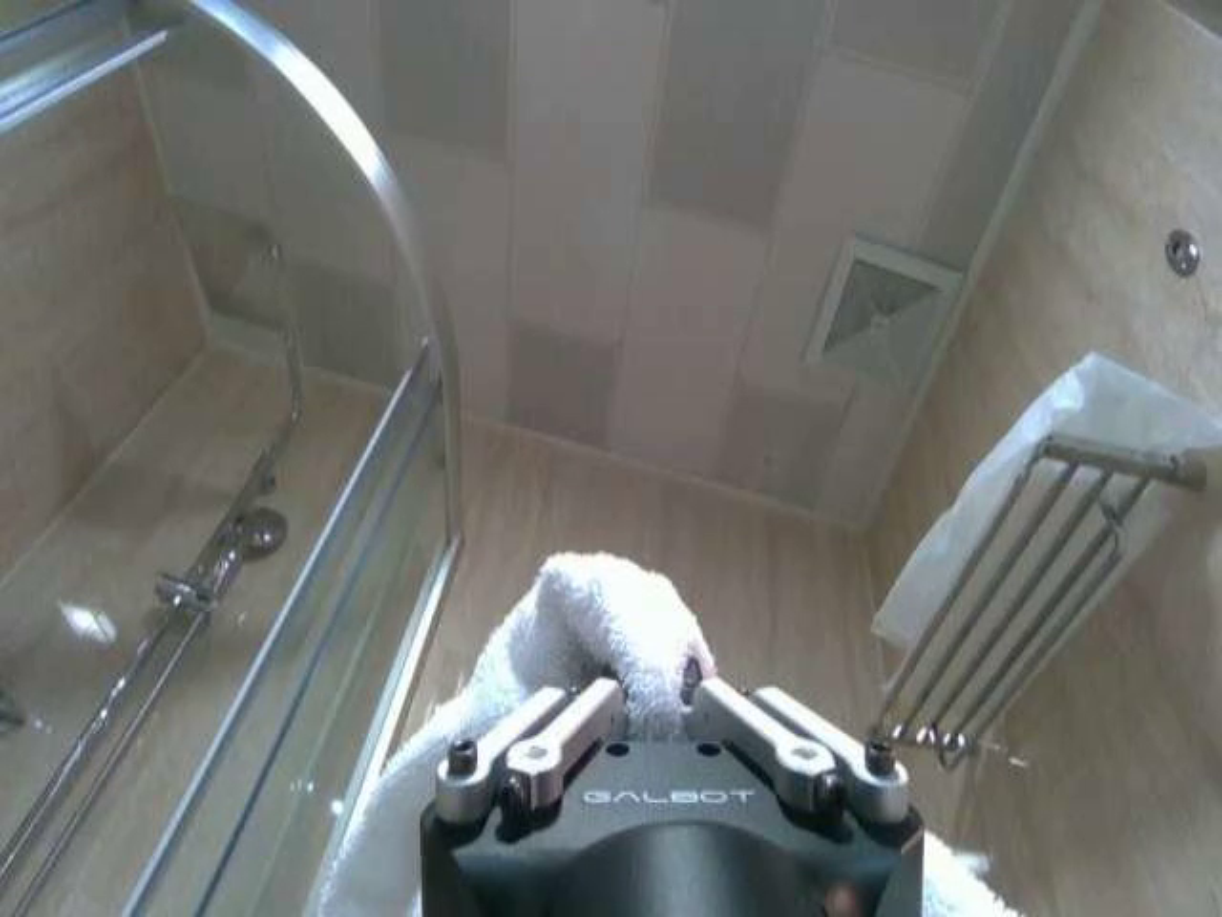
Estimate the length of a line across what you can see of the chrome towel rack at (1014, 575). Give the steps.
Actual span ≈ 18.7 cm
Endpoints: (976, 541), (1073, 627)
Apparent span = sqrt((1073 - 976)^2 + (627 - 541)^2) = 130 px
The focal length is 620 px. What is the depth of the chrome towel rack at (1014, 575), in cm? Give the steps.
Depth = focal length * actual span / apparent span = 620 * 18.7 / 130 = 89.2 cm
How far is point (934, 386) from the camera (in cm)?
146.9
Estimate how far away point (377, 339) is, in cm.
164.9
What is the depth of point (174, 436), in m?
1.55
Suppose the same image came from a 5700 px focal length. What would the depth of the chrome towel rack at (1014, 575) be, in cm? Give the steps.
Depth = focal length * actual span / apparent span = 5700 * 18.7 / 130 = 819.9 cm
